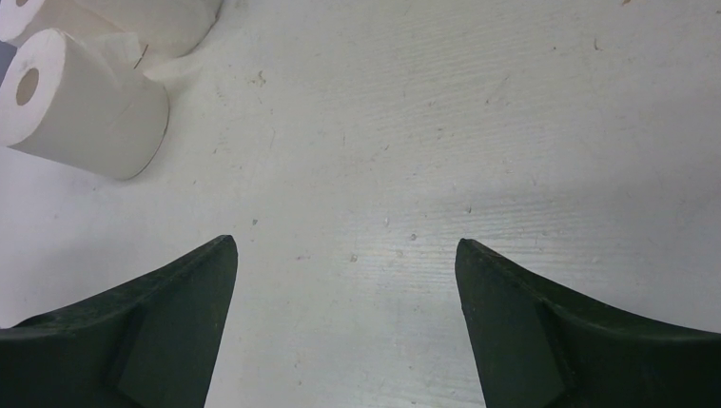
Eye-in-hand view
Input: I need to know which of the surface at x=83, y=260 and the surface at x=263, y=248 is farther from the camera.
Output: The surface at x=83, y=260 is deeper.
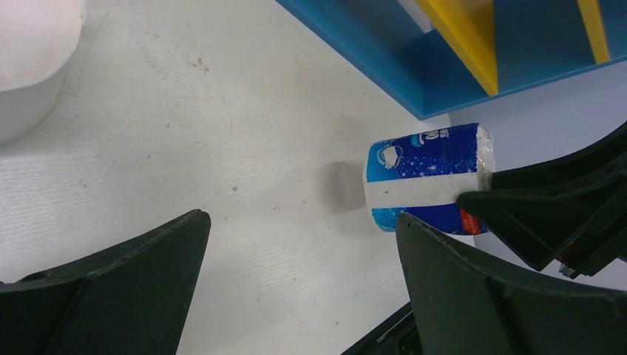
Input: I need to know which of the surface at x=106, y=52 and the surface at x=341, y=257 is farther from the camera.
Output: The surface at x=341, y=257 is deeper.
